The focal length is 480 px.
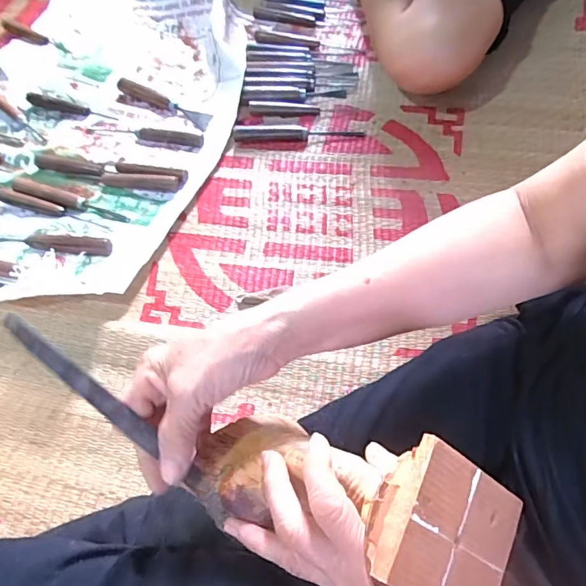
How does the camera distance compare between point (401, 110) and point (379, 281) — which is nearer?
point (379, 281)

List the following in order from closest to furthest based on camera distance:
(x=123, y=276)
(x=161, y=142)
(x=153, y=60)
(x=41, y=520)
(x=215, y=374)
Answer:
(x=215, y=374), (x=41, y=520), (x=123, y=276), (x=161, y=142), (x=153, y=60)

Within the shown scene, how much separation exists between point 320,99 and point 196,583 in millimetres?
636

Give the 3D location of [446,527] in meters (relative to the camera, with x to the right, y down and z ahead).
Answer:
(0.074, 0.113, 0.231)

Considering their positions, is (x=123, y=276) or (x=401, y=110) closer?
(x=123, y=276)

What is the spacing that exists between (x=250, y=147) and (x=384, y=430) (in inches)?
18.07

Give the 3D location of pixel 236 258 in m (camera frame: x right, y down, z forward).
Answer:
(-0.072, -0.044, 0.616)

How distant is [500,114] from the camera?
67.8 centimetres

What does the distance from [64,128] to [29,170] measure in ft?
0.29

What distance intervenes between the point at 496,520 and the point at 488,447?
121 millimetres

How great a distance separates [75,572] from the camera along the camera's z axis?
13.48 inches

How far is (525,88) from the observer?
69.8 cm

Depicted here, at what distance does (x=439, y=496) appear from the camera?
230 millimetres

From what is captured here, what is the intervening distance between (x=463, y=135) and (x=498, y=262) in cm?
41.2

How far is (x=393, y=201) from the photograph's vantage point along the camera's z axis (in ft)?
2.08

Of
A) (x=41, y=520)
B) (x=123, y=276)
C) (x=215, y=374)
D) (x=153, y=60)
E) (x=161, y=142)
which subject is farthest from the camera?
(x=153, y=60)

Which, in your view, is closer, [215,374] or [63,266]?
[215,374]

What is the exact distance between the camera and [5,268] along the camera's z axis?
2.028ft

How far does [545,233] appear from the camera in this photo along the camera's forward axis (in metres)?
0.31

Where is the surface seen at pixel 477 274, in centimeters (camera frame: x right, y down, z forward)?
(12.6, -1.2, 32.8)

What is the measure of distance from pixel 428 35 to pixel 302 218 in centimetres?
27.8

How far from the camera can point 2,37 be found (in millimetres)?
819

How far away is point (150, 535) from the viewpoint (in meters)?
0.38
